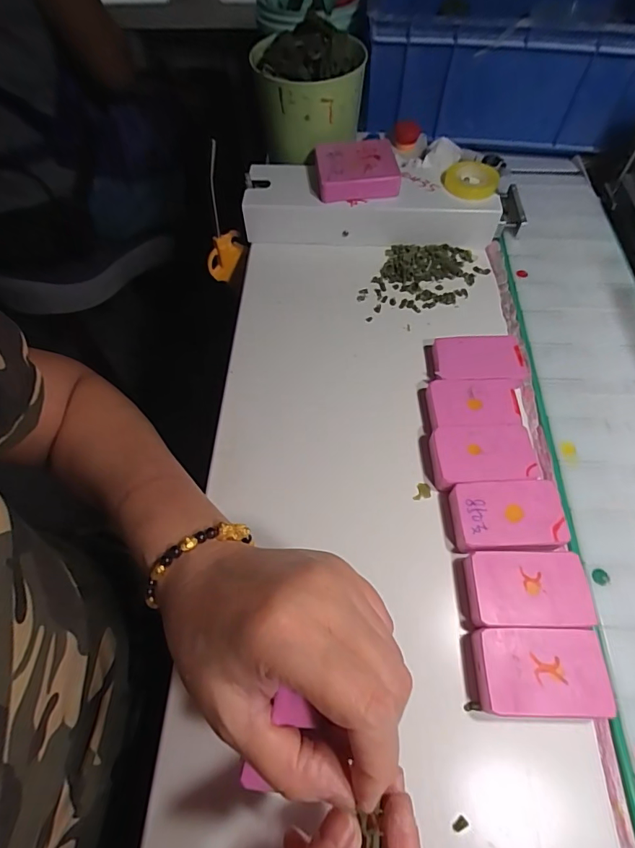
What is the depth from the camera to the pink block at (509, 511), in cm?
31.3
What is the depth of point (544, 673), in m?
0.256
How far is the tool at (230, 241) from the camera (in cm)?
47.2
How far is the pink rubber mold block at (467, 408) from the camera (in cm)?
36.0
